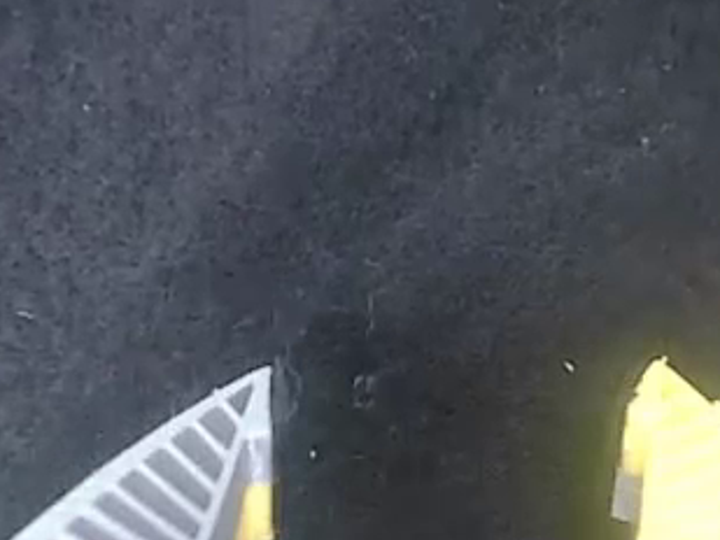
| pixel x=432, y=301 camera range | 140 mm |
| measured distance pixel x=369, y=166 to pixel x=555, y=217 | 26 mm |
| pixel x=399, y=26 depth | 134 mm |
